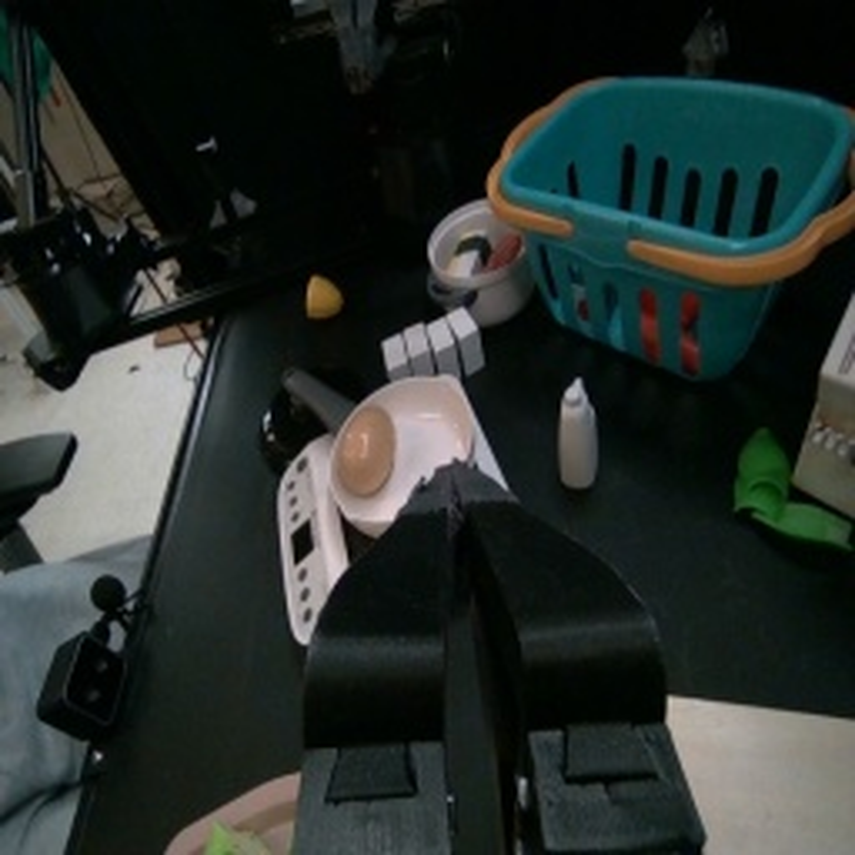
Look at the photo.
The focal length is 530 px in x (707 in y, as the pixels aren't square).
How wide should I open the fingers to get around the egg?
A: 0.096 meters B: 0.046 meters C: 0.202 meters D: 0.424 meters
B
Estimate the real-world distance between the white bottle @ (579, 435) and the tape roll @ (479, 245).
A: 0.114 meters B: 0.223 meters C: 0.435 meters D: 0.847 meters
B
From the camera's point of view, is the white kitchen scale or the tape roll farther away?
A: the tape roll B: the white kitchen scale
A
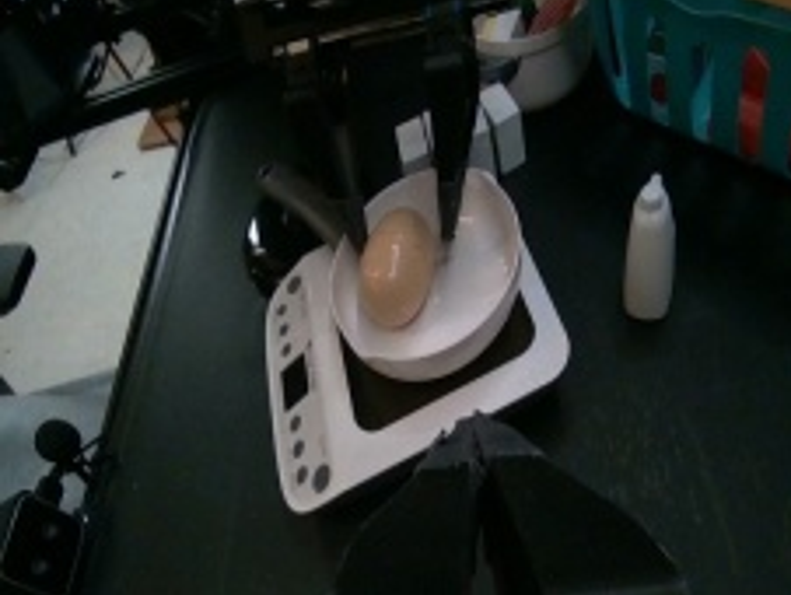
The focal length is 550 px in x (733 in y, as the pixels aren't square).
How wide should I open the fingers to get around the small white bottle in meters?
0.024 meters.
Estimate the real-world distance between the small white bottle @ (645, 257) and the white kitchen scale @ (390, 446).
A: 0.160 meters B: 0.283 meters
A
